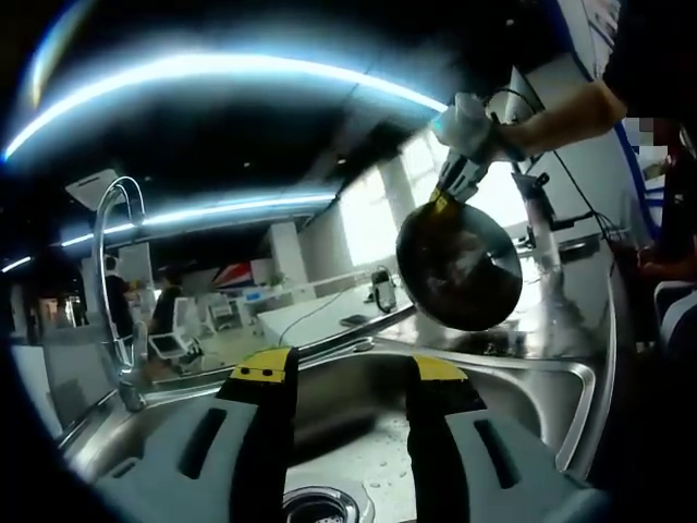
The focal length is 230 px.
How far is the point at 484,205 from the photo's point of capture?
7.353 ft
